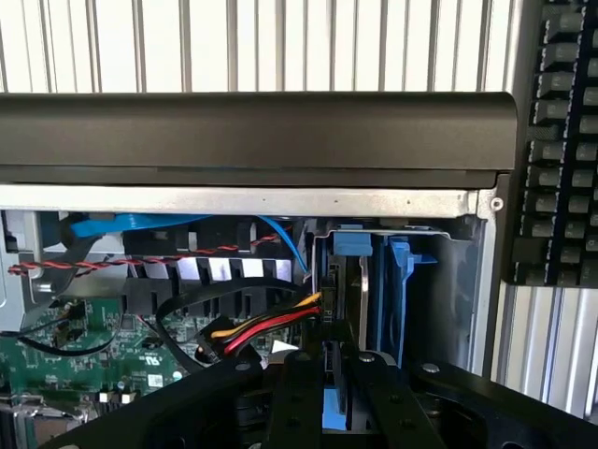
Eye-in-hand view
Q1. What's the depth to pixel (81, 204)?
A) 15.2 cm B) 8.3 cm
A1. A

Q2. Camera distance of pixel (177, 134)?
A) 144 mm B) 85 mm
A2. A

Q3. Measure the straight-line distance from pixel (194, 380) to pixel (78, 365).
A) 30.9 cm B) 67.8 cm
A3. A

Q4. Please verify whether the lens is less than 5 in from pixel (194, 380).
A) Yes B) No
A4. A

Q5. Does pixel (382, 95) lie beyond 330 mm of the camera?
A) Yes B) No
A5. B

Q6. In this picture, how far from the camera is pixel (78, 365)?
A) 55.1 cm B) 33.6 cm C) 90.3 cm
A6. B

